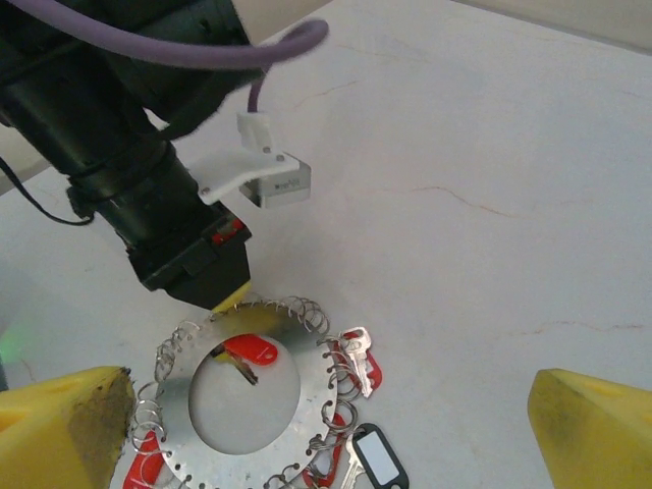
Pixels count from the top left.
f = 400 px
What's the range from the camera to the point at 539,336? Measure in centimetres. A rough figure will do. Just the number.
28
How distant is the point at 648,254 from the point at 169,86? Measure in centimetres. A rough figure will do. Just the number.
35
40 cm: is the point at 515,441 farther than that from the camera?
no
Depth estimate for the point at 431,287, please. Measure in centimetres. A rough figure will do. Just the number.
32
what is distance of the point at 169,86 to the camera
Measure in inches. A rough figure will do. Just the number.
7
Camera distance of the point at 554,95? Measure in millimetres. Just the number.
426
